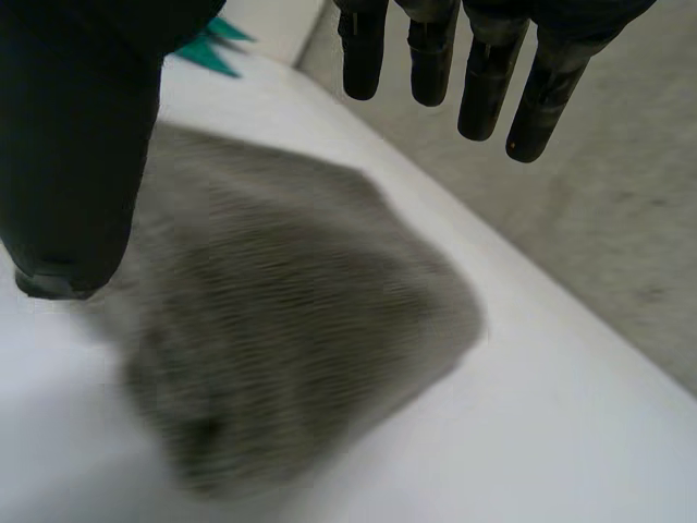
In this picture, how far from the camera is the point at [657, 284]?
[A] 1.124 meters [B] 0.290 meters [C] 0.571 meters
C
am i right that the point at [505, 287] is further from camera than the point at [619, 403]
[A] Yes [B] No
A
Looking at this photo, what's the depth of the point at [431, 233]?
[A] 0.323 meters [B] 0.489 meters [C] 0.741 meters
B
